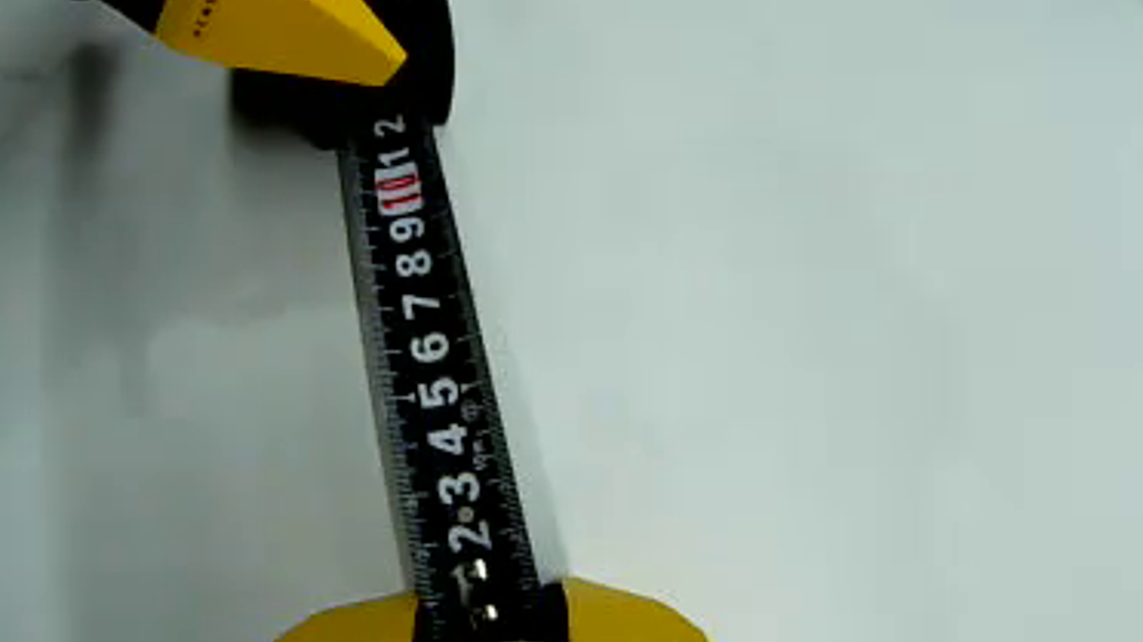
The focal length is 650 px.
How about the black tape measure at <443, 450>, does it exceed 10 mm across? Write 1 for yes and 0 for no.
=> 1
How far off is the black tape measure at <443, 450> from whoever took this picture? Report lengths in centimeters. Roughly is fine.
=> 12 cm
